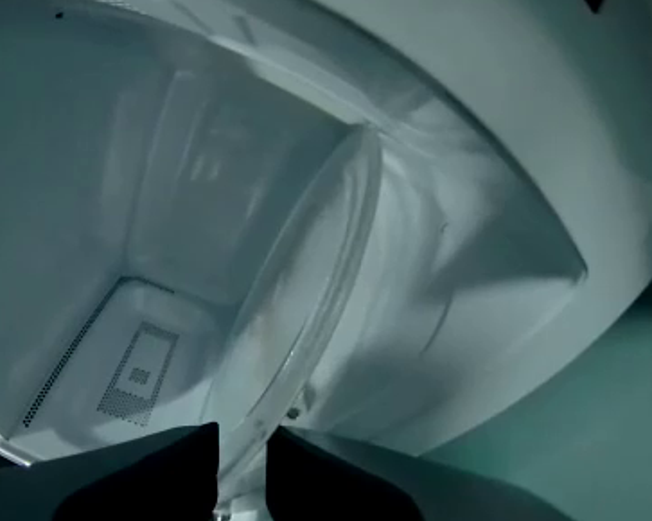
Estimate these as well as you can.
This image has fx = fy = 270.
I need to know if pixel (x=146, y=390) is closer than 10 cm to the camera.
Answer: no
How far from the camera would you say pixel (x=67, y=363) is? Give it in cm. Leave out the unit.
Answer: 17
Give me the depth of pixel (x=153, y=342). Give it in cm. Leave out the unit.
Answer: 27
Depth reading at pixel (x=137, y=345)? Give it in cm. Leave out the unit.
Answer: 25
